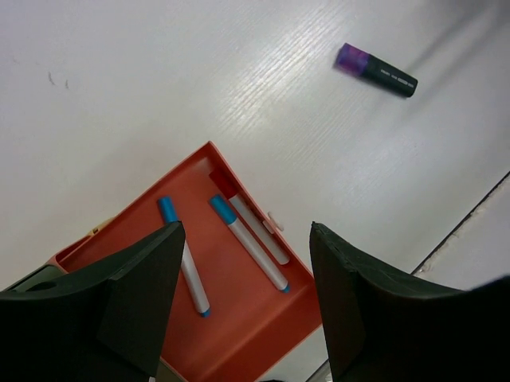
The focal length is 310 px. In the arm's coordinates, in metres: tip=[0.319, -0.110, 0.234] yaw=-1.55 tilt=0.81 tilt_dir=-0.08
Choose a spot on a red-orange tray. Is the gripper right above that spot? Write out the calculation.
Red-orange tray: pixel (256, 322)
Where the gripper would land: (234, 201)
Error right in the picture ~ 0.020 m
Error up in the picture ~ -0.125 m
Picture right, in the arm's axes = (cos(yaw), sin(yaw)) = (cos(-1.55), sin(-1.55)) = (0.021, -1.000)
Picture up, in the arm's axes = (-sin(yaw), cos(yaw)) = (1.000, 0.021)
Move = error right * picture right + error up * picture up = 0.020 * (0.021, -1.000) + (-0.125) * (1.000, 0.021) = (-0.125, -0.023) m
Goal = tip + move = (0.319, -0.110) + (-0.125, -0.023) = (0.194, -0.133) m
Length of the move = sqrt((-0.125)**2 + (-0.023)**2) = 0.127 m
Lined up (within 0.02 m)? 0.127 >= 0.02, so no
